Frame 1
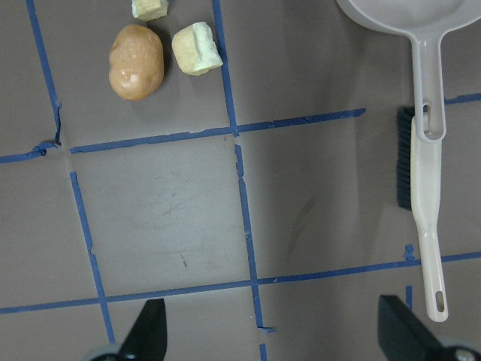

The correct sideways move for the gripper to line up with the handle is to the right.
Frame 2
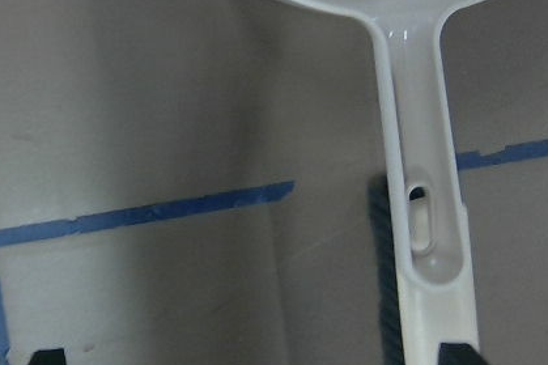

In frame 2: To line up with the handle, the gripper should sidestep right.
